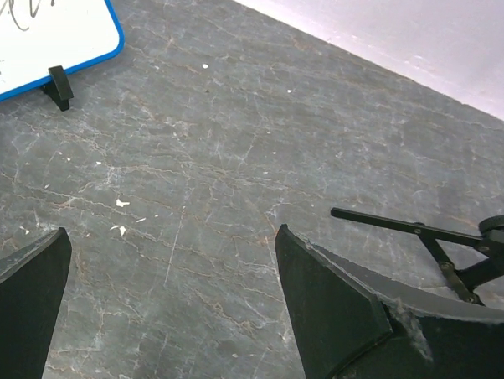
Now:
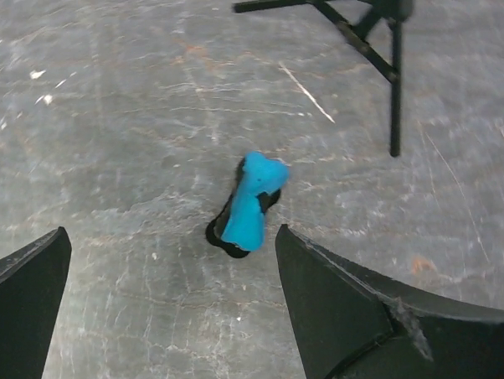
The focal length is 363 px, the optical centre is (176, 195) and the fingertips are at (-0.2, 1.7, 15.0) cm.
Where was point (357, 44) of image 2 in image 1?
[460, 292]
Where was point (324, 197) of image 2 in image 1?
out of view
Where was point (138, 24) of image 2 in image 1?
[234, 193]
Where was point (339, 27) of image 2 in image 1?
[442, 267]
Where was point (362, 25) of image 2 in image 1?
[470, 274]
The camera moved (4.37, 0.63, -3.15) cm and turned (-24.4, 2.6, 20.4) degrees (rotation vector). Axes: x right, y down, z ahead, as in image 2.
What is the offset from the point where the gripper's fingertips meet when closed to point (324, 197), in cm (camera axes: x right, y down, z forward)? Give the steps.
In image 1: out of view, so can't triangulate
Depth: about 29.3 cm
Right of the camera = (x - centre x) * depth / focal length = (324 - 176) * 29.3 / 363 = 11.9 cm
Down from the camera = (y - centre y) * depth / focal length = (197 - 195) * 29.3 / 363 = 0.2 cm
Offset = (right, down, depth) - fingertips = (11.9, 0.2, 29.3) - (-0.2, 1.7, 15.0) = (12.1, -1.5, 14.3) cm
Would the fingertips close on that exact spot? no
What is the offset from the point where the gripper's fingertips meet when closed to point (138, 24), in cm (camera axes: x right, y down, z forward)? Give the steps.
In image 1: (234, 193)
Lens distortion: small
With the camera's turn undone = (234, 193) rotated by (24.4, -2.6, -20.4) degrees = (188, 12)
Disparity in x = 188 - 138 = 50 px
Pixels from centre = 188 - 176 = 12 px
Depth = (focal length * move right - pixels from centre * move ahead) / disparity = (363 * 4.37 - 12 * (-3.15)) / 50 = (1586.31 - (-37.8)) / 50 = 1624.11 / 50 = 32.5 cm
Right of the camera = (x - centre x) * depth / focal length = (138 - 176) * 32.5 / 363 = -3.4 cm
Down from the camera = (y - centre y) * depth / focal length = (24 - 195) * 32.5 / 363 = -15.3 cm
Offset = (right, down, depth) - fingertips = (-3.4, -15.3, 32.5) - (-0.2, 1.7, 15.0) = (-3.2, -17.0, 17.5) cm
Would the fingertips close on that exact spot? no
